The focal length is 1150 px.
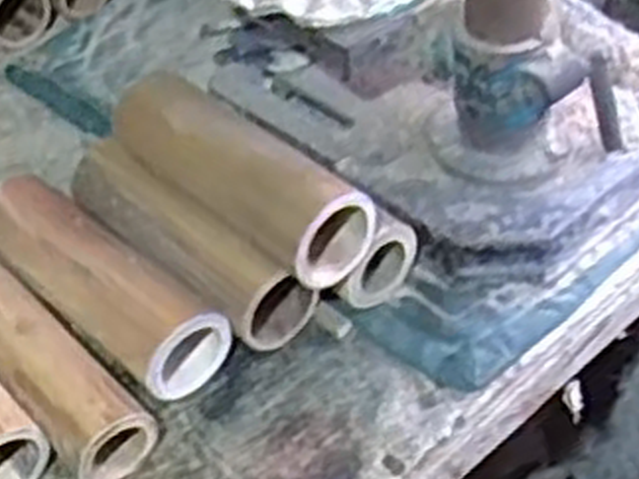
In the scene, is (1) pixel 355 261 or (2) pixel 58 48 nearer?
(1) pixel 355 261

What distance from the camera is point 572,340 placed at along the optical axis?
0.689 meters

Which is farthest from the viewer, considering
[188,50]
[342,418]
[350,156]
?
[188,50]

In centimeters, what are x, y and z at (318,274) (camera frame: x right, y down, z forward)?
(-0.1, 1.9, 63.8)

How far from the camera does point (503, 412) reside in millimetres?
667

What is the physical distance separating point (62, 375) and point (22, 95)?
1.078ft

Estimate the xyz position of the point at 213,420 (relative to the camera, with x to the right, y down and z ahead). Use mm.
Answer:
(-60, 102, 653)

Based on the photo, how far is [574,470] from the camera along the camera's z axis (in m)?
1.147

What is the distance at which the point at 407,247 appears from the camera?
0.690 m

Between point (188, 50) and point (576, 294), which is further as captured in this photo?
point (188, 50)

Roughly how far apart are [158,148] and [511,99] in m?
0.211

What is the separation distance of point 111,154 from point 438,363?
242mm

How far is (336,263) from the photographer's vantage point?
2.120 ft

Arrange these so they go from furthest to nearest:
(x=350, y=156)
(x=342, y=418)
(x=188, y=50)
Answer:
(x=188, y=50) > (x=350, y=156) > (x=342, y=418)

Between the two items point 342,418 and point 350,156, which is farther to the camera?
point 350,156

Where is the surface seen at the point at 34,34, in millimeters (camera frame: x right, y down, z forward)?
(-237, -171, 940)

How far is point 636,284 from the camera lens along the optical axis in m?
0.714

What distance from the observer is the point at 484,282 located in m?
0.691

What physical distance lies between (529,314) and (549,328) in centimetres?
1.5

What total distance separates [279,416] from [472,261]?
0.146m

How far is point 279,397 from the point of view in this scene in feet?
2.167

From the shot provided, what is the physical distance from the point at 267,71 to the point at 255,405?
0.261 metres

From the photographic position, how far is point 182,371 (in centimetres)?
67.2
